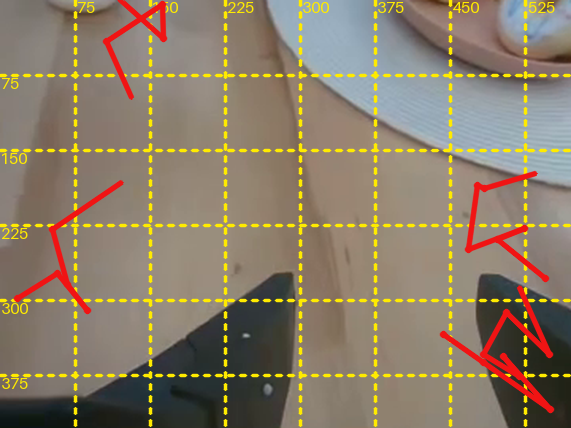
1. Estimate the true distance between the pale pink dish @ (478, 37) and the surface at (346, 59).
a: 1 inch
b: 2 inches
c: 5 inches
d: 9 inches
c: 5 inches
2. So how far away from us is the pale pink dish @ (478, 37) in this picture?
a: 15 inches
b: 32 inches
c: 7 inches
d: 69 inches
a: 15 inches
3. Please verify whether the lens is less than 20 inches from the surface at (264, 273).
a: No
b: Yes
b: Yes
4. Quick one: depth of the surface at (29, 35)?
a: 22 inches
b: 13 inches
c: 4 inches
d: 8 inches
b: 13 inches
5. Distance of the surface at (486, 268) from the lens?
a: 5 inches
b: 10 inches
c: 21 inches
b: 10 inches
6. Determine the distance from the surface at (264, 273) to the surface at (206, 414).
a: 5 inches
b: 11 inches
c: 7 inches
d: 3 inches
c: 7 inches
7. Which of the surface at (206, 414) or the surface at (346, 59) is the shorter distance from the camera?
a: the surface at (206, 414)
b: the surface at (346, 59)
a: the surface at (206, 414)
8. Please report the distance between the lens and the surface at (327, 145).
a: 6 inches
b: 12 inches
b: 12 inches
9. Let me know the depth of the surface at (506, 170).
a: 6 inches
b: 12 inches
b: 12 inches
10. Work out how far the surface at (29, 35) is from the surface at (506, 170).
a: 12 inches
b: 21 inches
a: 12 inches
